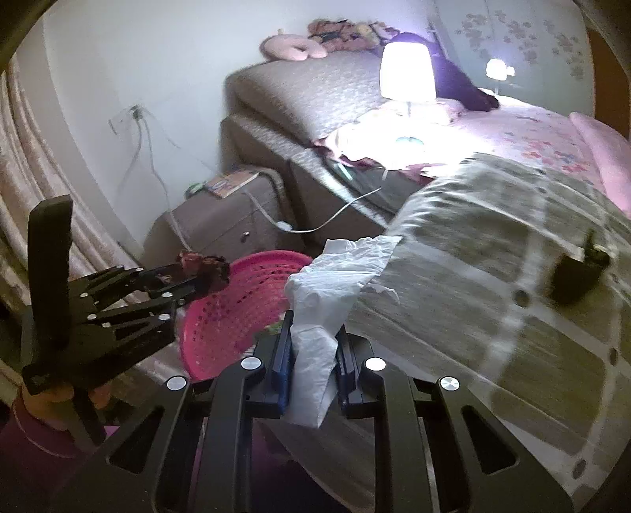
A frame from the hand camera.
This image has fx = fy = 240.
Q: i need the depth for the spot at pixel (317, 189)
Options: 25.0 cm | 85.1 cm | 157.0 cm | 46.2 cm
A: 85.1 cm
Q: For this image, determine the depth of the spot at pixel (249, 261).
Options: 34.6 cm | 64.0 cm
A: 34.6 cm
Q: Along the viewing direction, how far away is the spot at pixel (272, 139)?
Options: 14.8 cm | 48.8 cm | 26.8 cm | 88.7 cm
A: 88.7 cm
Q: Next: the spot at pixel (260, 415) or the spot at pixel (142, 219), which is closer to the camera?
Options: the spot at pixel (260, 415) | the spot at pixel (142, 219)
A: the spot at pixel (260, 415)
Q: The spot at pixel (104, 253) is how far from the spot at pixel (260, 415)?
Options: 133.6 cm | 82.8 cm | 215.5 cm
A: 82.8 cm
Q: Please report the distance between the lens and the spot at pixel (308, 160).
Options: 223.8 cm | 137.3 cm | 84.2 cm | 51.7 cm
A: 84.2 cm
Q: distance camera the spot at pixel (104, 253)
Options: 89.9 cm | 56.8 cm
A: 56.8 cm
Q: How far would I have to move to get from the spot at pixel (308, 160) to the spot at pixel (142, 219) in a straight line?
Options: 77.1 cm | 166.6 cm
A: 77.1 cm
